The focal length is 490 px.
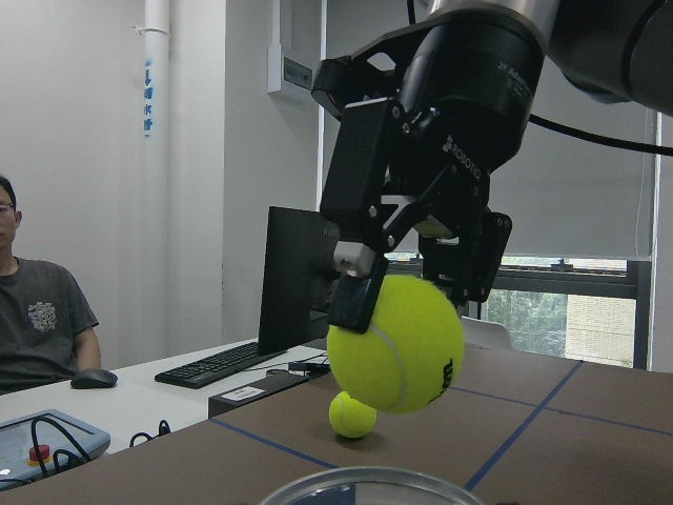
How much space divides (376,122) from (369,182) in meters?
0.030

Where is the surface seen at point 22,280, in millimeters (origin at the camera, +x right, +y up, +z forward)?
(-1003, -82, 1555)

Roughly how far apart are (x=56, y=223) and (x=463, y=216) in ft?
8.393

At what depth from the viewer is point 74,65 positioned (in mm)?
2424

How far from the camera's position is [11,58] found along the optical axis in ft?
7.222

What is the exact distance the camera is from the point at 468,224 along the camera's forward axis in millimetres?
283

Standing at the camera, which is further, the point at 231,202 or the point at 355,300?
the point at 231,202

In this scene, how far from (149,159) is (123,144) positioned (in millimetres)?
261

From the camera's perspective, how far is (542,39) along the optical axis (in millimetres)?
282

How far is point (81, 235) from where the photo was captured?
248.7cm

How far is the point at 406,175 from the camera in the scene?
26.0cm

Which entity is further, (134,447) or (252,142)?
(252,142)

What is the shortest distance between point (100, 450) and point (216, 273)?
1.627 metres

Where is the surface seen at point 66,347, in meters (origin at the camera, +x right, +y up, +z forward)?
(-0.872, -0.301, 1.576)

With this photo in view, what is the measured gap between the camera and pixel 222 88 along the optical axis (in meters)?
2.406

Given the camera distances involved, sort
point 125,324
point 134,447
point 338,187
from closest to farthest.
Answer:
point 338,187, point 134,447, point 125,324

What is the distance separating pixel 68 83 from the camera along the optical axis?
2409 millimetres

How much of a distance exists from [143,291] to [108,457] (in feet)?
6.721

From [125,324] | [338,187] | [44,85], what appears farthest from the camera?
[125,324]

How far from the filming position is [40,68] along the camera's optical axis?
230.4 cm

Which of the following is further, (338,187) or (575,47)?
(575,47)

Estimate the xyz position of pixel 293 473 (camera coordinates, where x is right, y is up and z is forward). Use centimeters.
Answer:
(-5.2, -26.7, 59.4)

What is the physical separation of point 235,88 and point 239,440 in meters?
2.115
